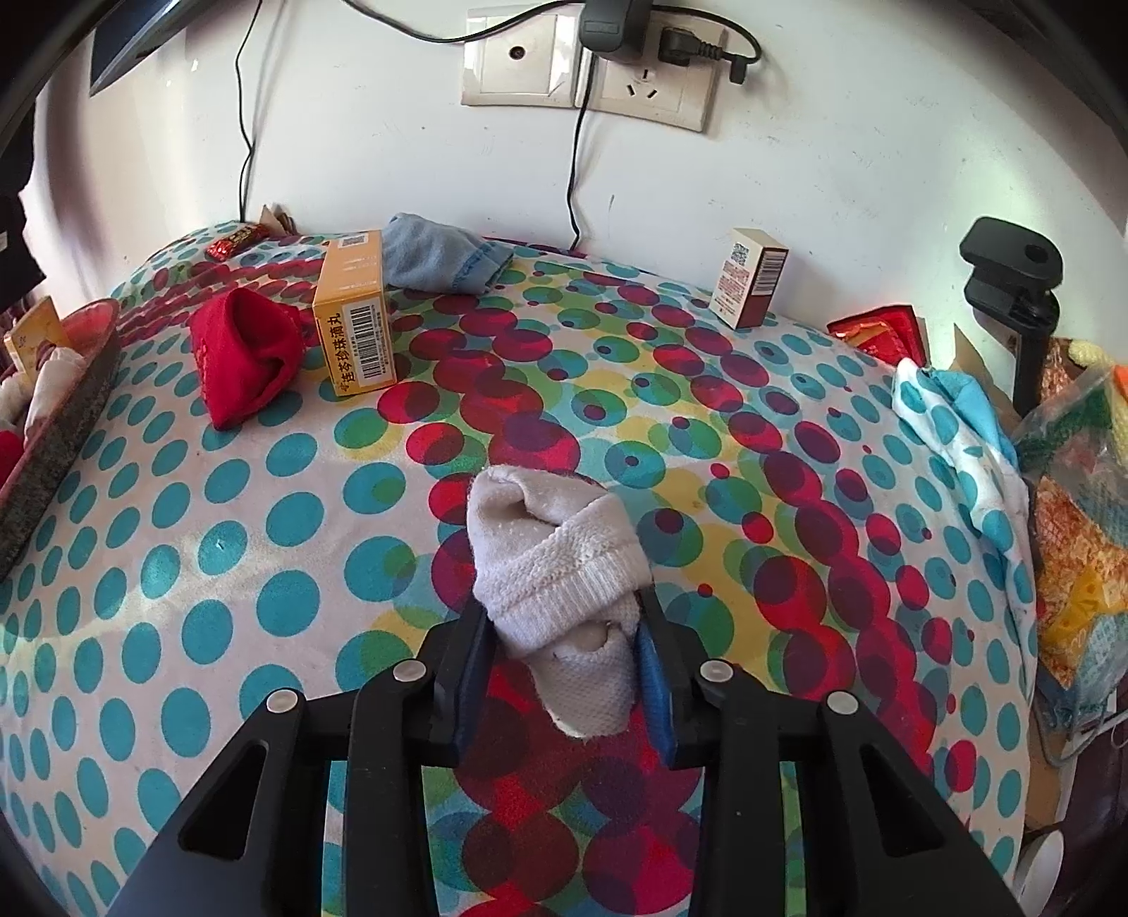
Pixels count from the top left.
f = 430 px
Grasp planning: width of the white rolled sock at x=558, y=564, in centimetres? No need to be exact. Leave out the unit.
3
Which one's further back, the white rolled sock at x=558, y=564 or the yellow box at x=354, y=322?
yellow box
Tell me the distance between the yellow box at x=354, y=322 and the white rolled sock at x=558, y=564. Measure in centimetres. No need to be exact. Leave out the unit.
13
